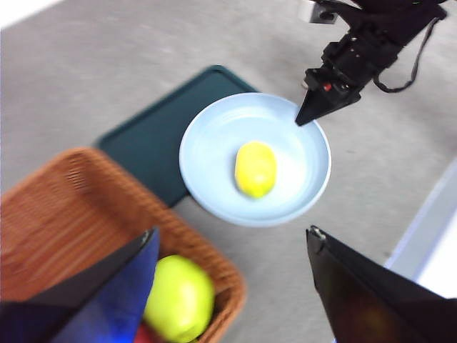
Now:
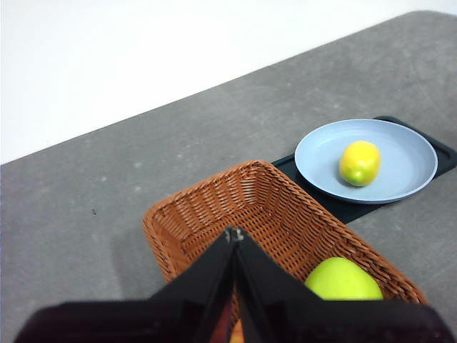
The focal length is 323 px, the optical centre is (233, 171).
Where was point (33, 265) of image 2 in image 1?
out of view
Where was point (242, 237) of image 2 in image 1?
on the gripper
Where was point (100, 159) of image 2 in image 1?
out of view
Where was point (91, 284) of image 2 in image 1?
out of view
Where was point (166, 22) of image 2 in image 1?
out of view
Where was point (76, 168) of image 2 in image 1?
out of view
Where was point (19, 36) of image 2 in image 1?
out of view
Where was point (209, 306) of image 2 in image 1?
on the gripper
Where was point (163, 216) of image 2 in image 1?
out of view
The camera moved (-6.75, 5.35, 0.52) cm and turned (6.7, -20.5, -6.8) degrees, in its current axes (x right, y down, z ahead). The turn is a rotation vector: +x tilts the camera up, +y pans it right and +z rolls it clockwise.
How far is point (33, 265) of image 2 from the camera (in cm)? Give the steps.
In image 1: out of view, so can't triangulate
Depth by eye ~ 47.3 cm
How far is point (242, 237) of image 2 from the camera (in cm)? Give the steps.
In image 1: it moves with the camera, so can't triangulate
Depth by eye ~ 11.8 cm
